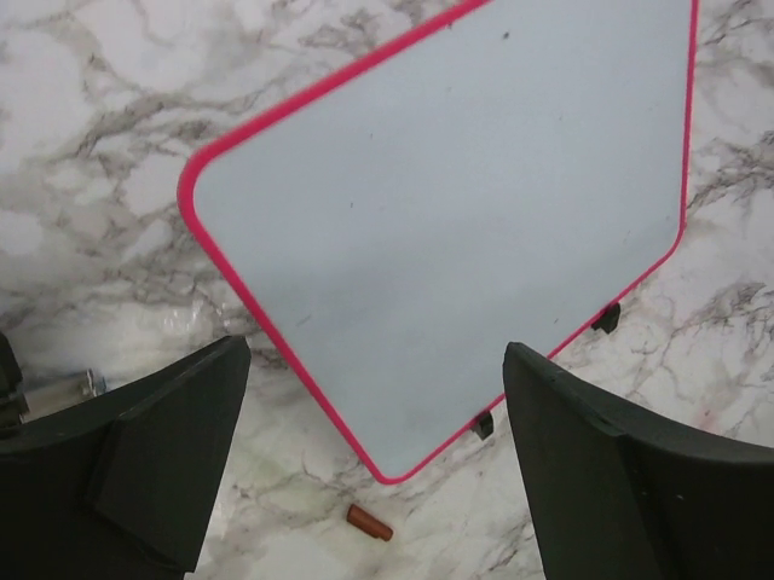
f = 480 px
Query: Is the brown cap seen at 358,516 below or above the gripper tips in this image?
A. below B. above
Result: A
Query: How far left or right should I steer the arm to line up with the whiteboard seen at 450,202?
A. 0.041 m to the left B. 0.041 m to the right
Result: B
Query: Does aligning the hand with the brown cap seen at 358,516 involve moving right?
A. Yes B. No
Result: B
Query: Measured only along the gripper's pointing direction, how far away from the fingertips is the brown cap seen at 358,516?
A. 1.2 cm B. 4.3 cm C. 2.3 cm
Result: C
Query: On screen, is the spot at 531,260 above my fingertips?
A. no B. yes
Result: B
